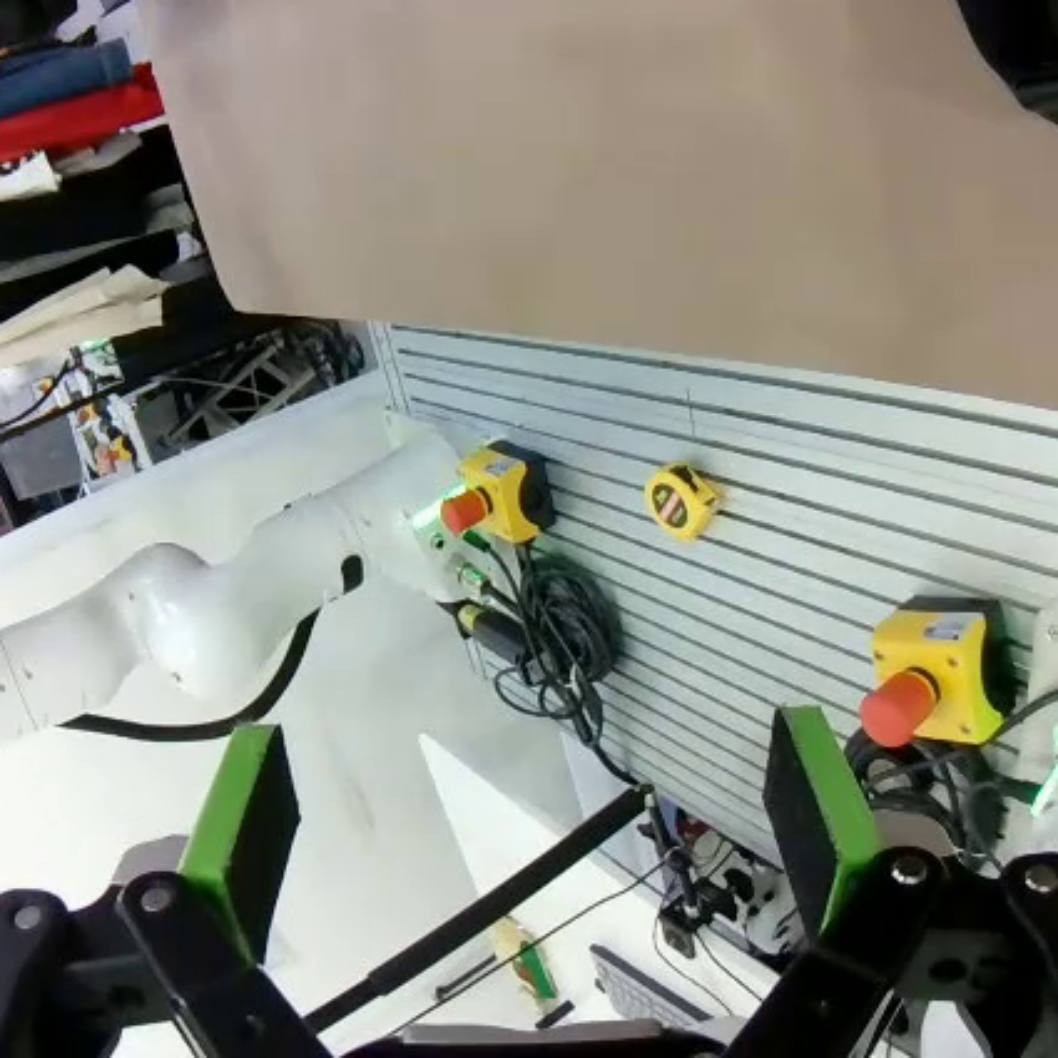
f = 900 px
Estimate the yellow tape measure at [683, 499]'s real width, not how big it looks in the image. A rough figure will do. 6 centimeters
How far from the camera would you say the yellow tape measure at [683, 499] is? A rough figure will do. 71 centimeters
